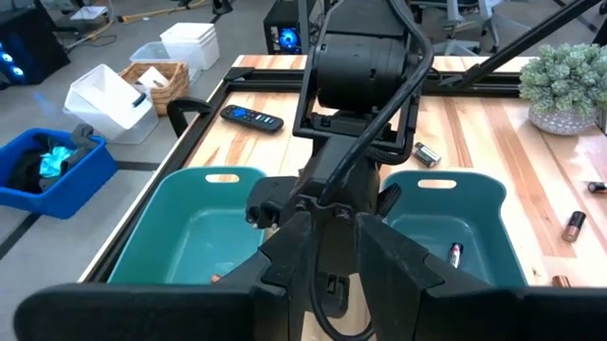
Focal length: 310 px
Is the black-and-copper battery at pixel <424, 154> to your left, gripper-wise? no
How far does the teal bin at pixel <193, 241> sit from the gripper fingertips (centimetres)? 37.1 cm
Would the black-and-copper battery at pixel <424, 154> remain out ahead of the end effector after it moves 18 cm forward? yes
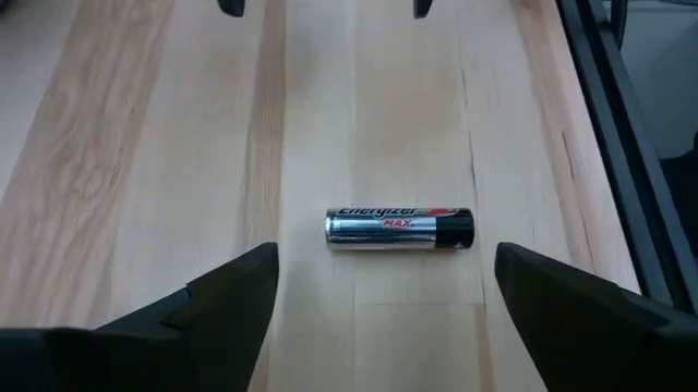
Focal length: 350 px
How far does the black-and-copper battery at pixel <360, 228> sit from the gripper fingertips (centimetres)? 1.5 cm
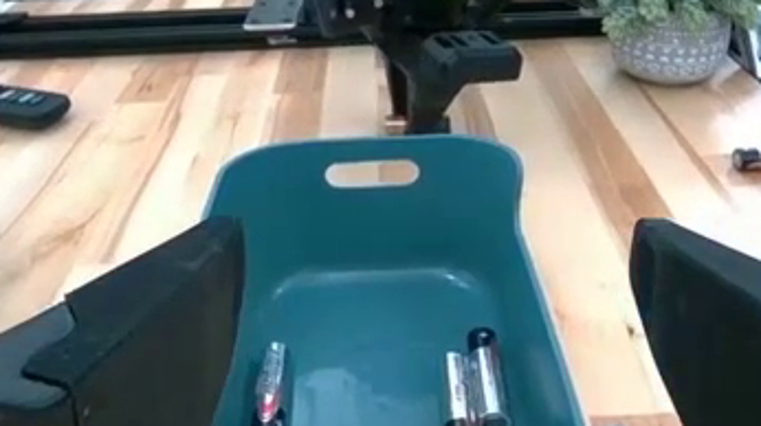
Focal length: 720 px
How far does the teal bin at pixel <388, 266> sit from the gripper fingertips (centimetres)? 27.9 cm
